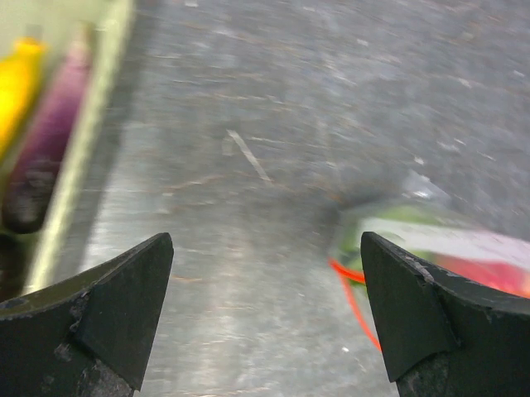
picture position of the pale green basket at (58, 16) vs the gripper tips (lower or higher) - higher
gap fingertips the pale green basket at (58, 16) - 26.3 centimetres
